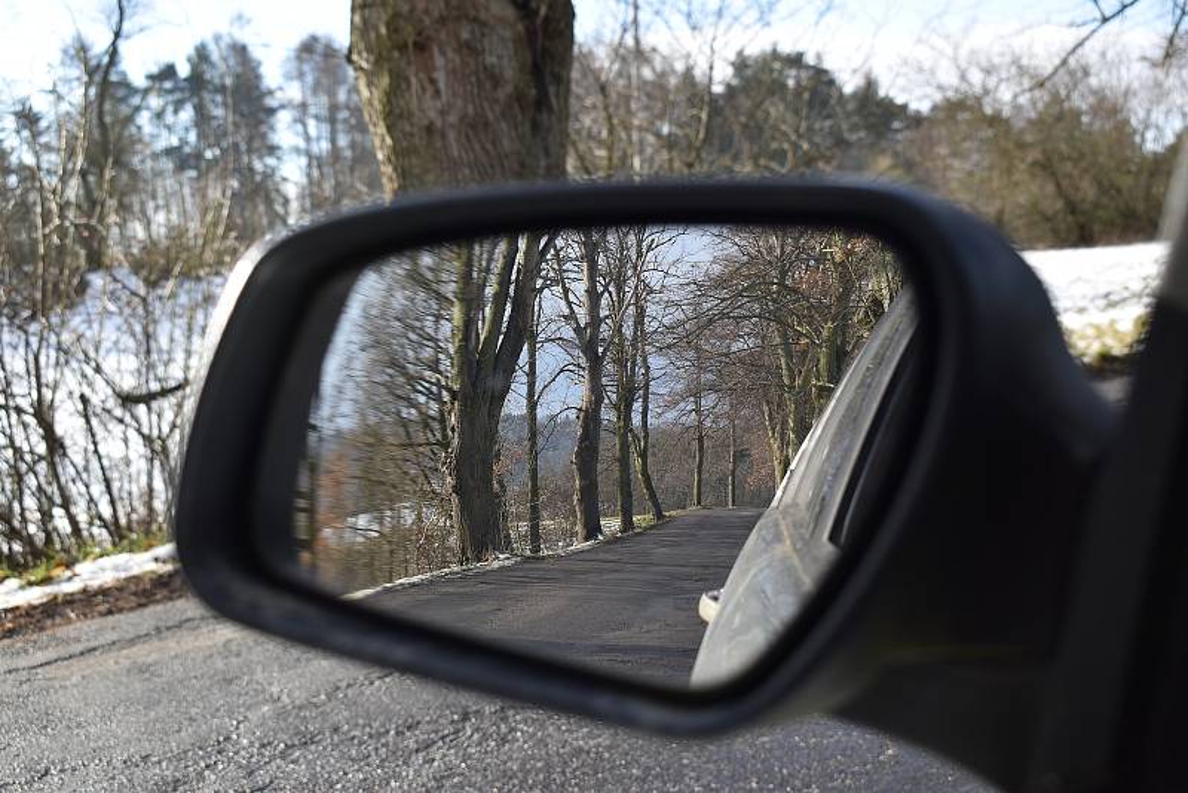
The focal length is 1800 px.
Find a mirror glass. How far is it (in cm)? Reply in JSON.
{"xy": [602, 435], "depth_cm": 46.5}
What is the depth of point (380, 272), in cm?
49.6
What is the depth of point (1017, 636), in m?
0.368
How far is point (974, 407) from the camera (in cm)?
36.6
